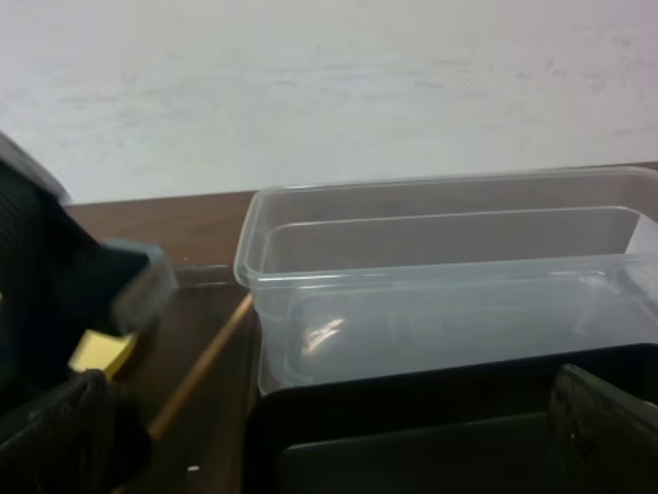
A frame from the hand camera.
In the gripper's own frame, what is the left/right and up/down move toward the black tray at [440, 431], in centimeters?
Right: 7.1 cm and down: 14.4 cm.

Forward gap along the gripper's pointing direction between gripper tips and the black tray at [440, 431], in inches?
5.0 in.

